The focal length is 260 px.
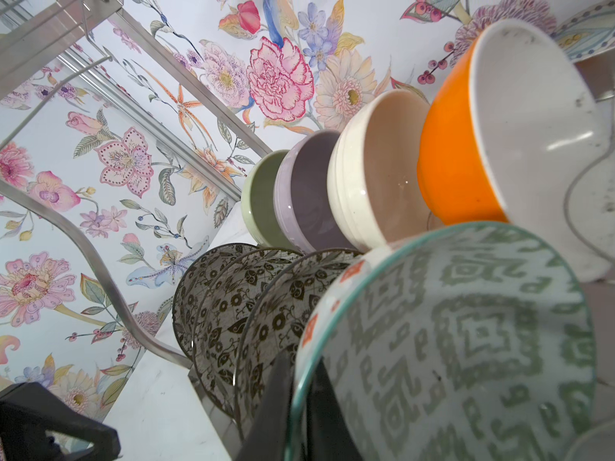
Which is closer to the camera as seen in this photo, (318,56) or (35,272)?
(318,56)

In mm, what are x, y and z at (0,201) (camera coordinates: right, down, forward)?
(-683, -61, 539)

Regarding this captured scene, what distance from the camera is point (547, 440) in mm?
113

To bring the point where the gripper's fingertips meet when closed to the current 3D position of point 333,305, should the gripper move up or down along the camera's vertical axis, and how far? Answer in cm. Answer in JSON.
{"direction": "up", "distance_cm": 2.5}

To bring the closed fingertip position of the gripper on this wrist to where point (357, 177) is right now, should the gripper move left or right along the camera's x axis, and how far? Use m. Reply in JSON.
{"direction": "right", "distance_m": 0.033}

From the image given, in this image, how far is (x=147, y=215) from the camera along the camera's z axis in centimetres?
71.6

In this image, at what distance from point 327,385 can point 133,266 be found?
0.785 meters

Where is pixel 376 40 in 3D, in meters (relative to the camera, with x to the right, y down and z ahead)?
(0.090, -0.232, 0.330)

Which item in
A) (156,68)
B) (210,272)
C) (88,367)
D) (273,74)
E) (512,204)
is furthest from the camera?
(88,367)

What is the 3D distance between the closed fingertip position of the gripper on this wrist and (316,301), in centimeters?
8.8

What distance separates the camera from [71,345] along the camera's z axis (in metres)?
0.609

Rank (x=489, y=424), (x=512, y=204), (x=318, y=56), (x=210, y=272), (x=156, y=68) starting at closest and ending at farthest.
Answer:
1. (x=512, y=204)
2. (x=489, y=424)
3. (x=210, y=272)
4. (x=318, y=56)
5. (x=156, y=68)

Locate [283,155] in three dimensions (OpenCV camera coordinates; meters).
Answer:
(-0.028, -0.081, 0.290)

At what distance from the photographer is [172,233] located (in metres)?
0.754

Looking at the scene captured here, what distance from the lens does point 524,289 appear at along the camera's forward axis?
110 mm

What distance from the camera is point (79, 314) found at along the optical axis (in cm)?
62.0

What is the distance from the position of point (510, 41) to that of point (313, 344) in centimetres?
16.2

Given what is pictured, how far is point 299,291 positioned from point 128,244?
705mm

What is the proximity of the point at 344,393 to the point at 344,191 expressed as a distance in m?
0.096

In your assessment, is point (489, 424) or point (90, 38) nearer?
point (489, 424)

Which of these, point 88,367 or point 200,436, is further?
point 88,367

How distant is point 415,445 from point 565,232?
12.6 centimetres

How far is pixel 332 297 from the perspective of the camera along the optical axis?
81 mm

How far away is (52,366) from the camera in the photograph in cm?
58.7

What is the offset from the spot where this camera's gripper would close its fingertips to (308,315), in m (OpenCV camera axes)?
(0.005, 0.009, 0.086)

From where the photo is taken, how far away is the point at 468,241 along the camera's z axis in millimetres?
98

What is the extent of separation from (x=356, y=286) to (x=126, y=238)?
2.604ft
